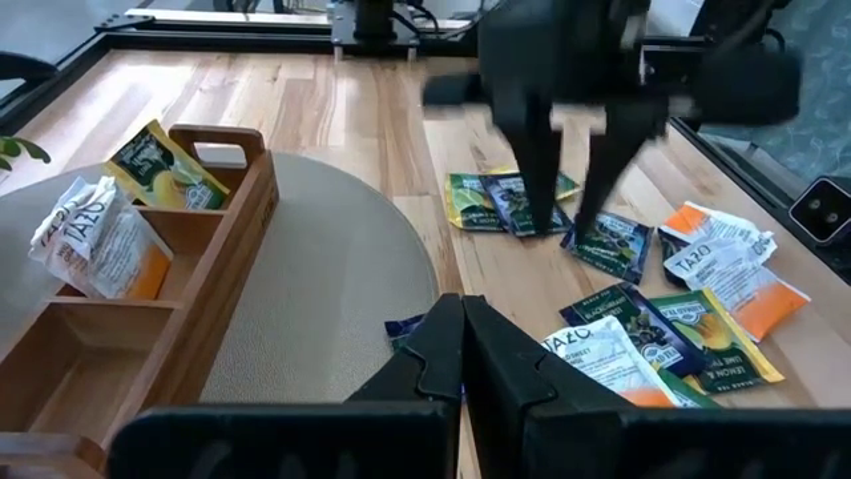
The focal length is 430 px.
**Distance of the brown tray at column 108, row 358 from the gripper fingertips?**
Roughly 242 millimeters.

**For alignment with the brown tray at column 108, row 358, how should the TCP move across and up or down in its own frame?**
Left by 195 millimeters, down by 90 millimeters.

